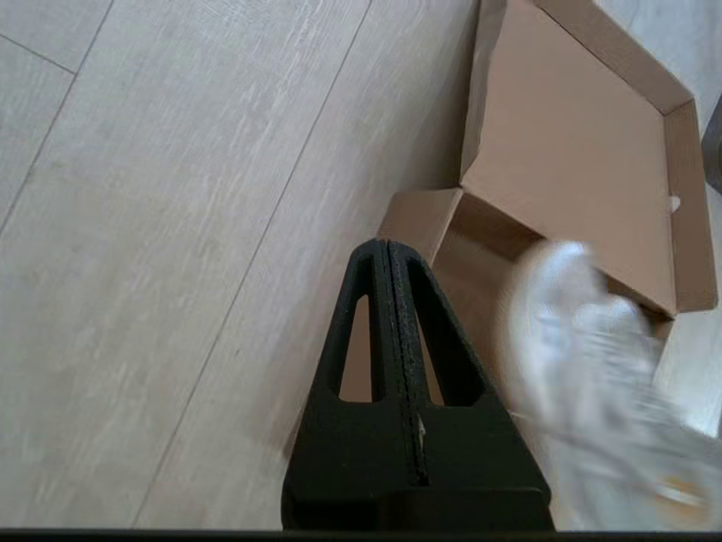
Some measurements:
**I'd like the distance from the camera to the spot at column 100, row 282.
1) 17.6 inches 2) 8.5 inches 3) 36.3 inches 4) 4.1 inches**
1

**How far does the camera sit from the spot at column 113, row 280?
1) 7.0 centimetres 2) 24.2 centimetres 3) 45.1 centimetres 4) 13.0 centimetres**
3

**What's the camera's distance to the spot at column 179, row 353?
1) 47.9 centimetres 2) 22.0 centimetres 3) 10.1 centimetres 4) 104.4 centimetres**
1

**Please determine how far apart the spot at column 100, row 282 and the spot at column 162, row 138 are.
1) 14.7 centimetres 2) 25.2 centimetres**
1

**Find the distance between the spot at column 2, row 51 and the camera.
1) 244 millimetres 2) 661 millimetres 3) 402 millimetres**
3

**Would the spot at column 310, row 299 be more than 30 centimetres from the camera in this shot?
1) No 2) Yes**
2

